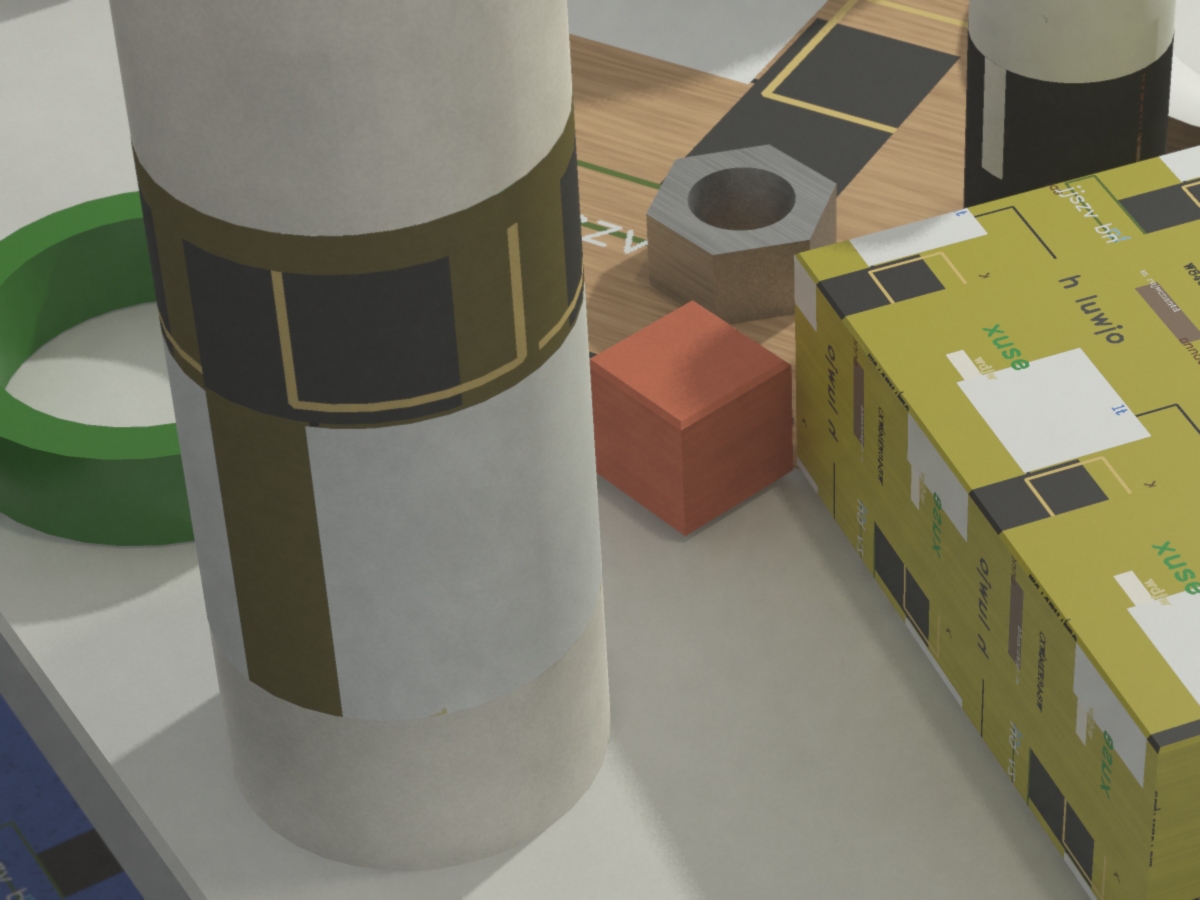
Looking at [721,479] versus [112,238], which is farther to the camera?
[112,238]

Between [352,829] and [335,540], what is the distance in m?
0.073

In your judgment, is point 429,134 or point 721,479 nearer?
point 429,134

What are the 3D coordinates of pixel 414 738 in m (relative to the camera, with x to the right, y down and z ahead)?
(-0.034, 0.053, 0.641)

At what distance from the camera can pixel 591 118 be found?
855 mm

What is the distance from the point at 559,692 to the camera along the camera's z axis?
2.144 ft

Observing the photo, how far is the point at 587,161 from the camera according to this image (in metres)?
0.841

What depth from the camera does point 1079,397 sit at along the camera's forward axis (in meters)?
0.672

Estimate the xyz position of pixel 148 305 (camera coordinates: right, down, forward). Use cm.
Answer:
(-10.4, -3.3, 80.5)

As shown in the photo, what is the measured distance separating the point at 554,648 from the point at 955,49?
0.281 meters

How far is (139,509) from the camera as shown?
73.2 cm

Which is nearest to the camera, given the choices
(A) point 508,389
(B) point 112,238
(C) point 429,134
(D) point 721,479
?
(C) point 429,134

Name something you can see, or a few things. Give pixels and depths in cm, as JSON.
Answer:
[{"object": "nut", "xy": [737, 230], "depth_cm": 81.2}]

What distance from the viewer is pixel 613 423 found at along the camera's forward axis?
0.733 m

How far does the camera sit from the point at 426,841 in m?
0.659

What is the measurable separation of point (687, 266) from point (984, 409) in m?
0.131

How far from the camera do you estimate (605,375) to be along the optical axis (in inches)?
28.65

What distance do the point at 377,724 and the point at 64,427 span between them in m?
0.130
